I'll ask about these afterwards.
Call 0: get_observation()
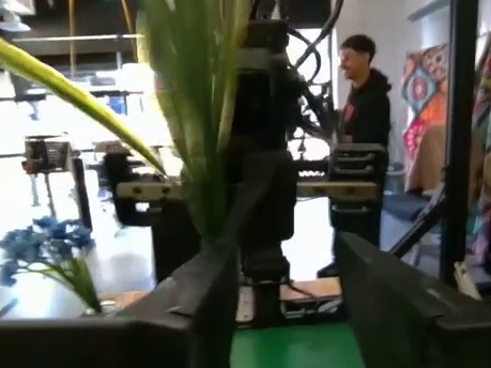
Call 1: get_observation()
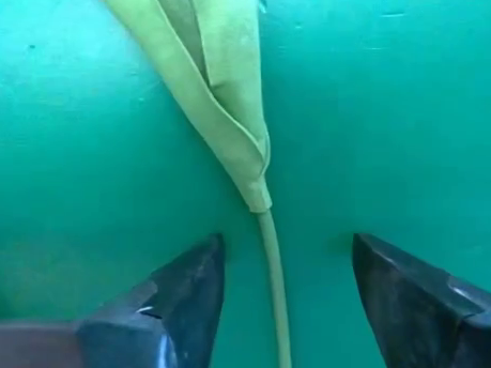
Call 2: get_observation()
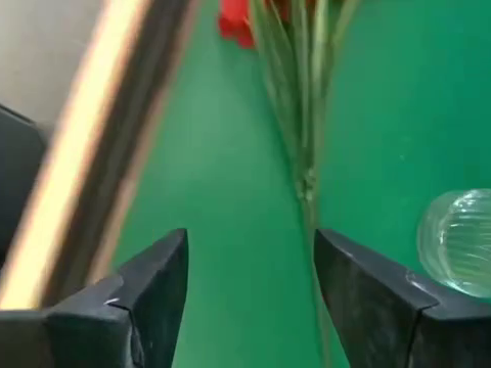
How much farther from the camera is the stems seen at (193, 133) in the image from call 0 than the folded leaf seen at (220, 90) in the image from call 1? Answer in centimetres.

5.1 cm

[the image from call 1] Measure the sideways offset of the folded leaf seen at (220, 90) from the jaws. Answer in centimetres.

left 1.8 cm

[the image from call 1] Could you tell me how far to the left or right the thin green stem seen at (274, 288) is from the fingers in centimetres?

left 0.4 cm

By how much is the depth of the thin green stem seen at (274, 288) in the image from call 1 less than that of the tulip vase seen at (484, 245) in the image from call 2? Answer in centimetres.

9.0 cm

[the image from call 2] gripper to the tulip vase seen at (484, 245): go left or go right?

right

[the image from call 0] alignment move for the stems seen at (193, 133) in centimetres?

left 3.4 cm, up 3.0 cm

